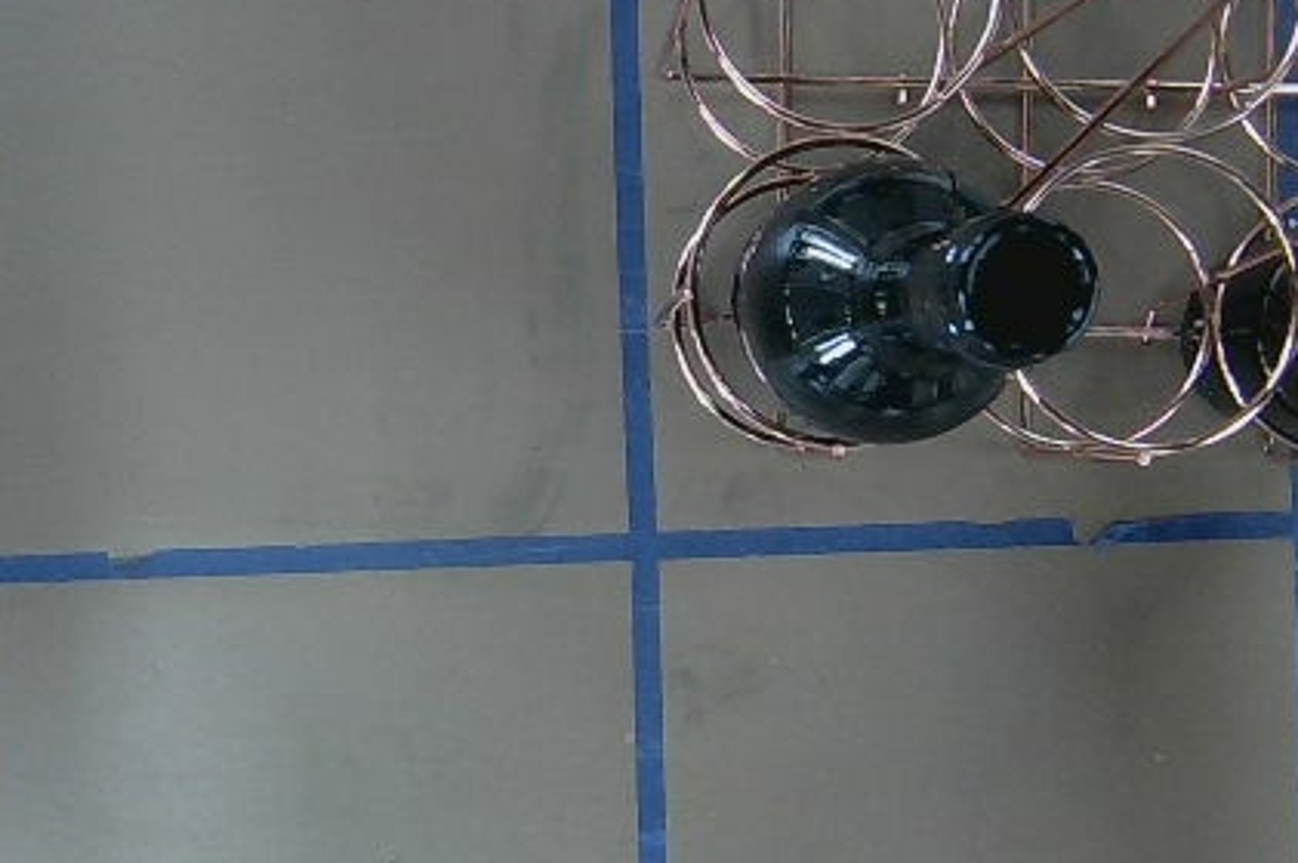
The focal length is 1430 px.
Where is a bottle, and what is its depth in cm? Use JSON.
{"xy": [892, 294], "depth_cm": 31.1}
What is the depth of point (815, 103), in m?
0.51
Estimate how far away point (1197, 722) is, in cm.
51.0
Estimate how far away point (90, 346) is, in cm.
50.8
